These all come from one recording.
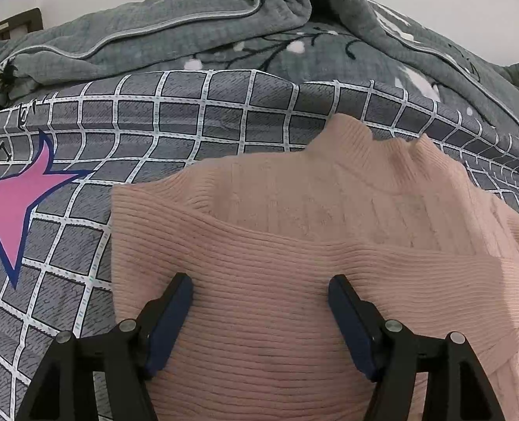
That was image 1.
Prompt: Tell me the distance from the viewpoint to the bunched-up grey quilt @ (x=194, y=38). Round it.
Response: 20 centimetres.

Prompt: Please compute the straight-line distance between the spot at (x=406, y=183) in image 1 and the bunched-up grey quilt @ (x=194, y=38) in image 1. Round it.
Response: 25 centimetres.

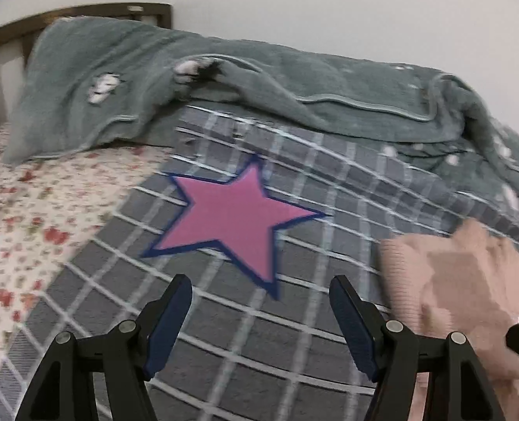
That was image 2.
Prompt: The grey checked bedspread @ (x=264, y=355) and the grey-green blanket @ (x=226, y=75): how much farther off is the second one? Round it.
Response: 14 centimetres.

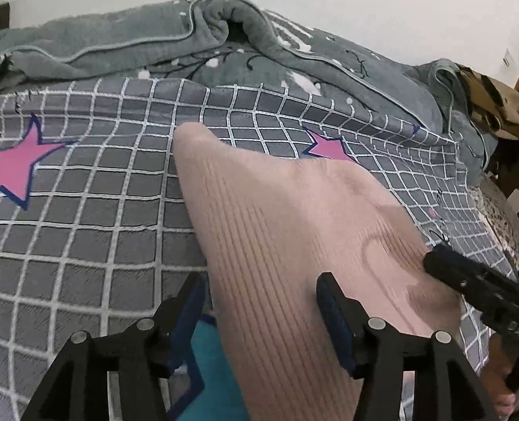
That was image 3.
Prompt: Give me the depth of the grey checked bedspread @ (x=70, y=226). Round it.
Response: 16 centimetres.

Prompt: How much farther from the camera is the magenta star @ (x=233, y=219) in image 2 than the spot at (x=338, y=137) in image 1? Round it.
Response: 4 centimetres.

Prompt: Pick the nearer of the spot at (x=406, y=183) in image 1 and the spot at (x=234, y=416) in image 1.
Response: The spot at (x=234, y=416) in image 1.

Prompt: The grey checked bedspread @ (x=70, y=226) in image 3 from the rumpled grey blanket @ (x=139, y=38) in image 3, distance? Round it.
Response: 31 centimetres.

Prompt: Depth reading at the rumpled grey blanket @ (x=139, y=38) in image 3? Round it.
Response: 27 centimetres.

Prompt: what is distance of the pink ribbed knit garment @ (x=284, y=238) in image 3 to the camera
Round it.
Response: 15 centimetres.

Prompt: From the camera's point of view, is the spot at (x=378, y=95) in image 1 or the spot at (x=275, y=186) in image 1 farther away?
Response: The spot at (x=378, y=95) in image 1.

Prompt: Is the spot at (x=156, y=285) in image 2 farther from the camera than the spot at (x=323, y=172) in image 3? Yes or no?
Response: No.

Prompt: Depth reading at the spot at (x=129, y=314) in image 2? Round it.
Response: 15 centimetres.

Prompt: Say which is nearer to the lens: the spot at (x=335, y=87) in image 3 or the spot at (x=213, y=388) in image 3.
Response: The spot at (x=213, y=388) in image 3.

